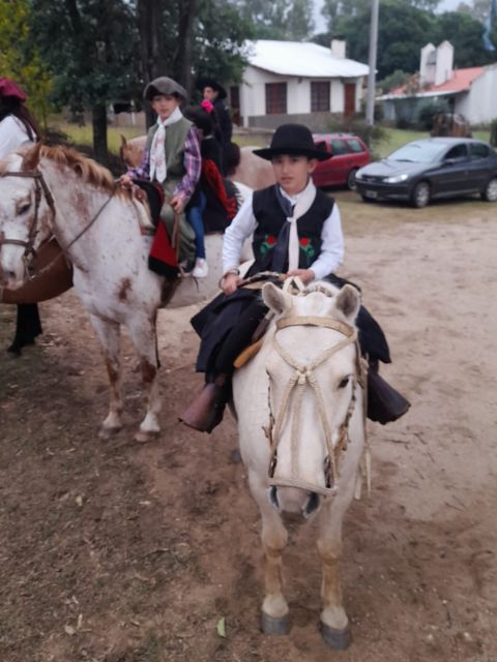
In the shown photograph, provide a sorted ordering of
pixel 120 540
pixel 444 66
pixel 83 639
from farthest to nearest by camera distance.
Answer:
pixel 444 66, pixel 120 540, pixel 83 639

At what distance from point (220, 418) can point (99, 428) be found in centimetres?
189

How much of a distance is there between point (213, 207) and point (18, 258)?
1.74 m

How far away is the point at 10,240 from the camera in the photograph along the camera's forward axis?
358cm

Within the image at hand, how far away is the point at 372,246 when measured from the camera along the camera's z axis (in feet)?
35.8

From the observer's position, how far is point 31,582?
3.18m

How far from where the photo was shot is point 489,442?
460cm

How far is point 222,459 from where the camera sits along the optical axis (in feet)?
14.3

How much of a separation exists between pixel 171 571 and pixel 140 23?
11667 millimetres

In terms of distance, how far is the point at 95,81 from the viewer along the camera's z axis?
46.4 feet

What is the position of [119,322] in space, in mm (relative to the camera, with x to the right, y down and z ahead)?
(-1044, -72, 4421)

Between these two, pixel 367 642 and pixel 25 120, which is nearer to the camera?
pixel 367 642

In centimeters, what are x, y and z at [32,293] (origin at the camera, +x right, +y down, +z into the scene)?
(-193, -34, 485)

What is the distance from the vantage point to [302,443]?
1978mm

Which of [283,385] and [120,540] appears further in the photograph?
[120,540]

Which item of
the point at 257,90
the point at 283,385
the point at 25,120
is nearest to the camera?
the point at 283,385

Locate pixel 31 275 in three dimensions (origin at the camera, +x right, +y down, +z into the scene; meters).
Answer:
(-1.54, -0.39, 3.84)

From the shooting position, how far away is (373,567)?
3.31 meters

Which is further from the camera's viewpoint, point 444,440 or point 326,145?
point 326,145

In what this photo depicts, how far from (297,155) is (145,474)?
259cm

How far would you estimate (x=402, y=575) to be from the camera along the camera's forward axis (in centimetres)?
326

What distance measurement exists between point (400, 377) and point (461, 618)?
2.92 m

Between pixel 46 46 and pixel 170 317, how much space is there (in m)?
11.4
